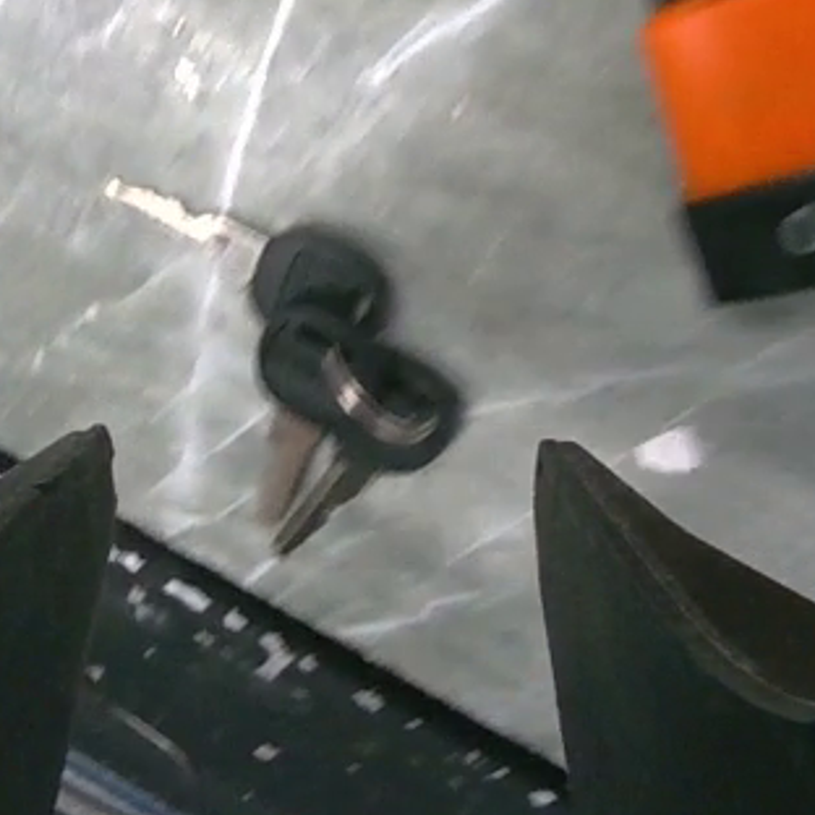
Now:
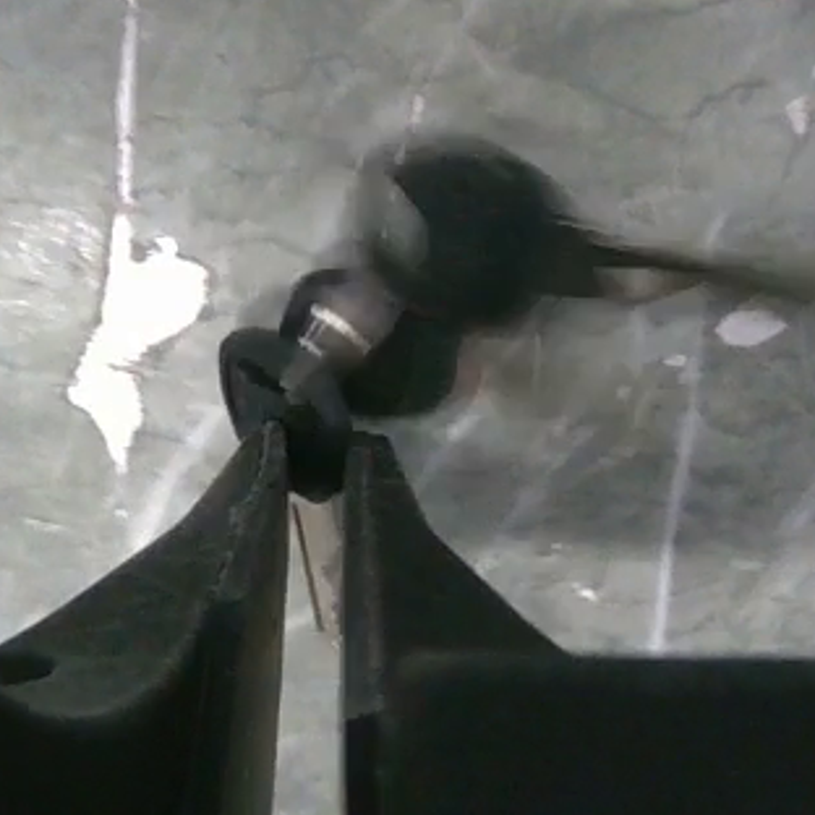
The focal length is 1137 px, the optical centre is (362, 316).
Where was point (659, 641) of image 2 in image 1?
[239, 154]
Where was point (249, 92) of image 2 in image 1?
out of view
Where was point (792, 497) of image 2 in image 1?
[376, 52]
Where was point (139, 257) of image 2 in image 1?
out of view
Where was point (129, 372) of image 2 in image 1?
out of view
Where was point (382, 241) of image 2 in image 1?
out of view
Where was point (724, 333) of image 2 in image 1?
out of view
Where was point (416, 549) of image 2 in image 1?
on the gripper
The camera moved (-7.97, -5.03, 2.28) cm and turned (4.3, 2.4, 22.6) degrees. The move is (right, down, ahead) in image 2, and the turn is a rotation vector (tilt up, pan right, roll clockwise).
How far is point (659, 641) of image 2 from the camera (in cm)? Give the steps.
Same point in image 1: (239, 154)
Lens distortion: small
Without the rotation = (239, 154) rotated by (-4.3, -2.4, -22.6) degrees = (156, 306)
Shift in x = 156 - 659 = -503 px
Pixels from centre = 156 - 362 = -206 px
Depth = (focal length · move right - pixels from centre · move ahead) / shift = (1137 · (-7.97) - (-206) · 2.28) / (-503) = (-9061.89 - (-469.68)) / (-503) = -8592.21 / (-503) = 17.1 cm
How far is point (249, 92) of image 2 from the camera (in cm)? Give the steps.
Same point in image 1: out of view, so can't triangulate
Estimated depth ≈ 14.3 cm
